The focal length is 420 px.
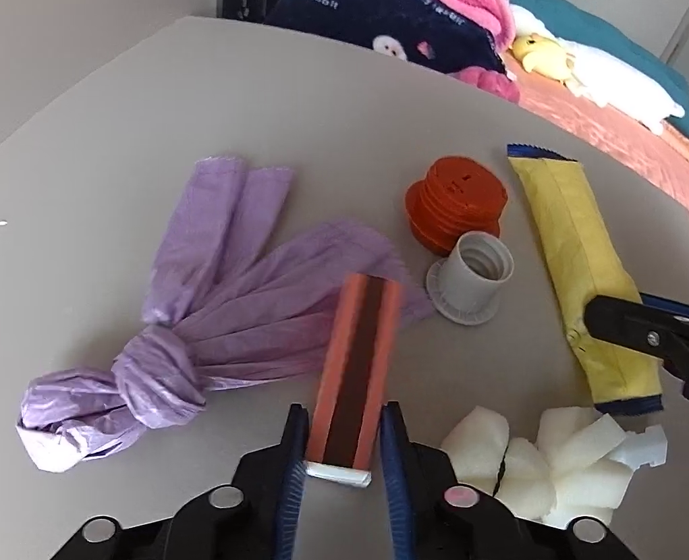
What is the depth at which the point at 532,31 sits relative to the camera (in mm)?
1167

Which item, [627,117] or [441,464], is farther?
[627,117]

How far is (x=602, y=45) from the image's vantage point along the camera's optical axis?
124.5cm

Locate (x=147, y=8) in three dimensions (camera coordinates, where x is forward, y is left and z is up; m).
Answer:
(0.254, 0.156, 0.225)

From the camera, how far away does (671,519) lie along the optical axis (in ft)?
0.40

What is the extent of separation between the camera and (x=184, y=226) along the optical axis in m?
0.16

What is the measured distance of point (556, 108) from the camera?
99.8 centimetres

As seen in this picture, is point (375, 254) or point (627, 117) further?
point (627, 117)

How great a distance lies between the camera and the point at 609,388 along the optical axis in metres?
0.14

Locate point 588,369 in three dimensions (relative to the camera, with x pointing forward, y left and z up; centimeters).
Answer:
(15.2, -10.4, -3.6)

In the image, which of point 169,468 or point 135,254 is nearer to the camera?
point 169,468

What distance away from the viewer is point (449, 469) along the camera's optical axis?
84mm

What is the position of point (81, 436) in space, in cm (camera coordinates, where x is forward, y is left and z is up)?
(8.9, 7.1, -4.0)

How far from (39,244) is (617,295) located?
25.1 centimetres

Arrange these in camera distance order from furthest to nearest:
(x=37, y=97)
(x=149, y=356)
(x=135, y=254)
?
(x=37, y=97) > (x=135, y=254) > (x=149, y=356)

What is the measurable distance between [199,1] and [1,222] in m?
0.29

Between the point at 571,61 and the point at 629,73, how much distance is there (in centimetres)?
24.5

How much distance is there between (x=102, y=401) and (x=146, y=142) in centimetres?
14.9

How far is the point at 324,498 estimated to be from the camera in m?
0.11

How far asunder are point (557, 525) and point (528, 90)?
1196mm

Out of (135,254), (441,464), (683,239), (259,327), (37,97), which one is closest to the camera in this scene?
(441,464)

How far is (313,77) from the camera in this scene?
10.09 inches

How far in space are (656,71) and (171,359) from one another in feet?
6.70
